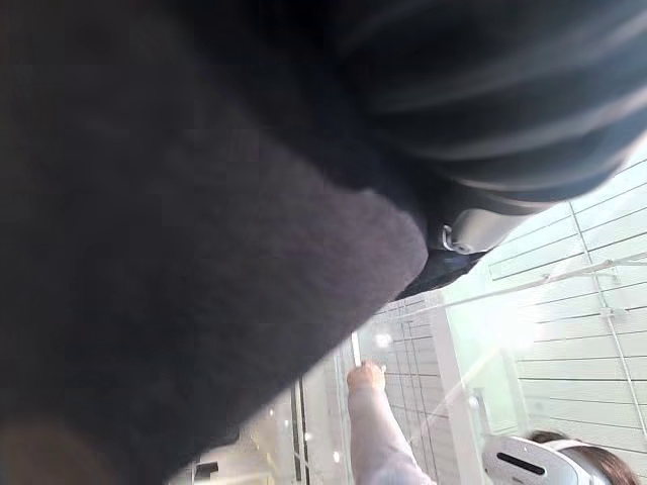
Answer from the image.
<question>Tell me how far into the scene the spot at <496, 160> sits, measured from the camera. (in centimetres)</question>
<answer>6.5 centimetres</answer>
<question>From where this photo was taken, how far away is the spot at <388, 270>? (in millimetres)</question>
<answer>79 millimetres</answer>
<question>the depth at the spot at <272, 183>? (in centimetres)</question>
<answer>5.8 centimetres</answer>
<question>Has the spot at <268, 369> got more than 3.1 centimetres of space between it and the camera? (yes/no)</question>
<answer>yes</answer>
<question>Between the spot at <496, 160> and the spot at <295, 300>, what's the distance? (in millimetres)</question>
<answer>50 millimetres</answer>
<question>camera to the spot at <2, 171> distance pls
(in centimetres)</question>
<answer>4.2 centimetres</answer>
